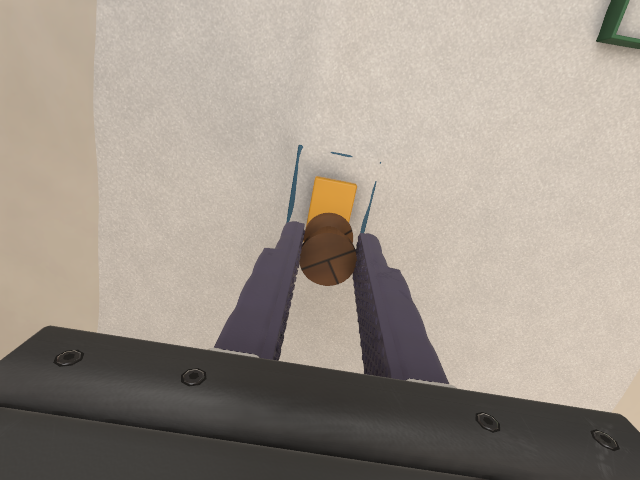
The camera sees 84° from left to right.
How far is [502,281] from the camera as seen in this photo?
371mm

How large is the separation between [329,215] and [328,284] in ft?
0.15

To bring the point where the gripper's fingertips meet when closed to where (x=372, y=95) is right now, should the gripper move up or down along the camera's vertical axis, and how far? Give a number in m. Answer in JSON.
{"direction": "up", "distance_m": 0.129}

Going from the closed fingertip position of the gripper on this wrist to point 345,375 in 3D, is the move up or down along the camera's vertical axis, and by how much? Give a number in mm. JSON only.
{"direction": "down", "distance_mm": 25}

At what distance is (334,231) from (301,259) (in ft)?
0.08

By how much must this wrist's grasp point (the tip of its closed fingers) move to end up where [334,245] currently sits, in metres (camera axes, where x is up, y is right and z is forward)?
(0.001, 0.003, -0.015)

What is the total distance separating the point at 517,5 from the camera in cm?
28.5

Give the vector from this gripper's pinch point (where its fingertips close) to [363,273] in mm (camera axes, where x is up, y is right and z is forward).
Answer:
(-12, 15, -41)

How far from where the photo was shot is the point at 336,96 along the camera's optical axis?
0.30 metres

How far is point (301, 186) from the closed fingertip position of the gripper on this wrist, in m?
0.13

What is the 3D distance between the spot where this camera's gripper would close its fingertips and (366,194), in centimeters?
12.9

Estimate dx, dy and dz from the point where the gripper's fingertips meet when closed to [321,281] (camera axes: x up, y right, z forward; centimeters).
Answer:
(-2.0, -0.4, -0.7)

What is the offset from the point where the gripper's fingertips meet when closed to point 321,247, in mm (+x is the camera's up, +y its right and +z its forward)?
(0, -4, -14)

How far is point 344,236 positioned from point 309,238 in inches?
0.76

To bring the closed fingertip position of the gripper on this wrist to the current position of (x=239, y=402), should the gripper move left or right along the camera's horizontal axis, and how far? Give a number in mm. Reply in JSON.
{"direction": "left", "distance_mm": 20}

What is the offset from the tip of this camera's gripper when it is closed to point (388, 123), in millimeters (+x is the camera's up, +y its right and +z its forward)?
(107, 55, 104)

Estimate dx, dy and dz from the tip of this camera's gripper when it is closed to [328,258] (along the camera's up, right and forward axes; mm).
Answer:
(-6, -1, -12)

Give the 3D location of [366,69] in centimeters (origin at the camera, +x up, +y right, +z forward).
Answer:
(14.4, 3.9, 29.9)

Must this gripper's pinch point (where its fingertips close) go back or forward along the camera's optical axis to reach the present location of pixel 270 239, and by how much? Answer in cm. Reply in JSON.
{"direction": "forward", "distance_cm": 14.1}

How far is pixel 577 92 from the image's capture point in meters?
0.30
